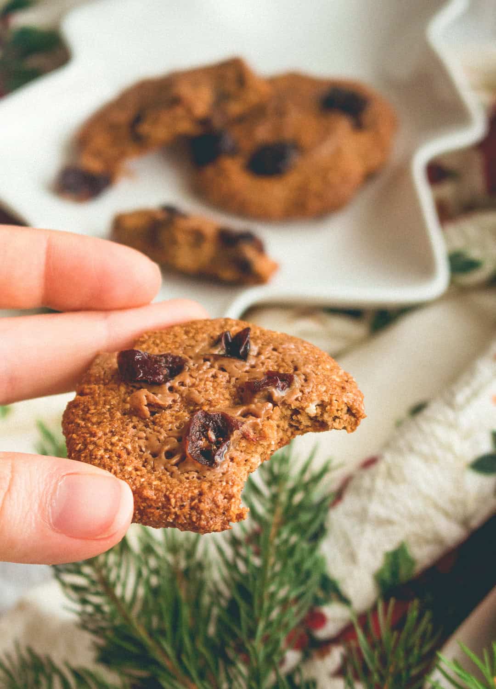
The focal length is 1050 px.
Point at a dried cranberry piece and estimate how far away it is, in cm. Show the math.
Location: (148, 366)
Opposite edges: (117, 365), (183, 367)
Span in pixels = √((183 - 117)² + (367 - 365)²) = 66 px
True span ≈ 1.2 cm
Distance = focal length · true span / span in pixels = 1050 · 1.2 / 66 = 19.1 cm
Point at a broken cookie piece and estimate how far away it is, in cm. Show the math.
Location: (203, 415)
Opposite edges: (69, 453), (350, 376)
Span in pixels = √((350 - 69)² + (453 - 376)²) = 291 px
True span ≈ 5.3 cm
Distance = focal length · true span / span in pixels = 1050 · 5.3 / 291 = 19.1 cm
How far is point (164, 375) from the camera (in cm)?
19.5
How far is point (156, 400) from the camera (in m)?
0.191
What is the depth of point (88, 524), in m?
0.173
